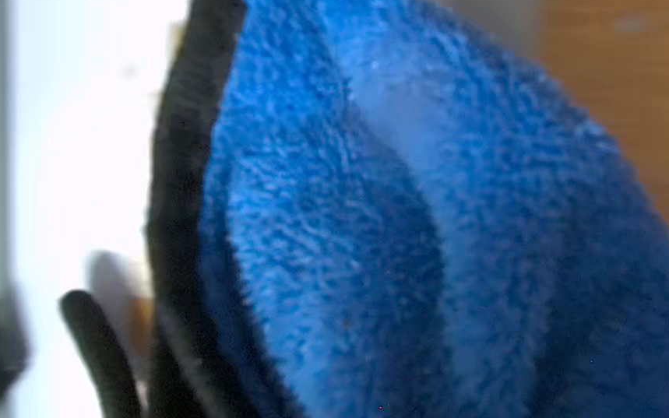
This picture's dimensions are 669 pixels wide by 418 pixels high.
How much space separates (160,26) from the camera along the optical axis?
12.6 cm

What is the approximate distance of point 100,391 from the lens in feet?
0.40

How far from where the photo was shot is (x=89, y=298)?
130mm

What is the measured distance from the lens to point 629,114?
105 mm

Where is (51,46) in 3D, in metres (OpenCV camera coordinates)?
(-0.066, -0.036, 0.133)

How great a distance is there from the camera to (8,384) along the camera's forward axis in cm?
13.7

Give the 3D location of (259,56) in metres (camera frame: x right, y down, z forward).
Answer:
(-0.010, -0.020, 0.075)

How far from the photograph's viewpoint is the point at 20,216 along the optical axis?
0.450ft

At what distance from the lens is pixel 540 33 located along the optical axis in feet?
0.35

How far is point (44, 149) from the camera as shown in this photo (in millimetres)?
134

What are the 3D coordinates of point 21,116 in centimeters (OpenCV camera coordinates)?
(-7.4, -2.1, 13.6)

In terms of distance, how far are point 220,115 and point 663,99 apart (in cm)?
9.0

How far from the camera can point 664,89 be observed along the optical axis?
4.08 inches

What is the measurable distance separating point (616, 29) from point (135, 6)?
107 mm
